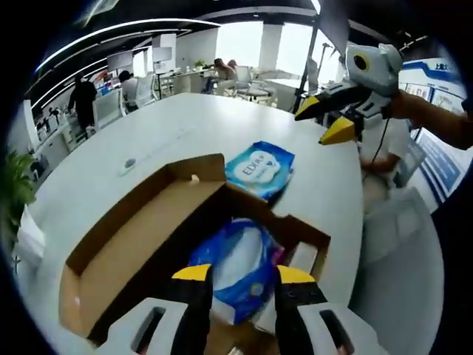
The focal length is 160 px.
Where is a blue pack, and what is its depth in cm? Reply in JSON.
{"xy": [261, 170], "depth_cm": 31.1}
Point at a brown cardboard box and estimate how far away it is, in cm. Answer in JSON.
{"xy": [146, 237], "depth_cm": 15.9}
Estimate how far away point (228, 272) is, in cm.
16.8
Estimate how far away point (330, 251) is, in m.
0.242
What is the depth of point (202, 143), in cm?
43.1
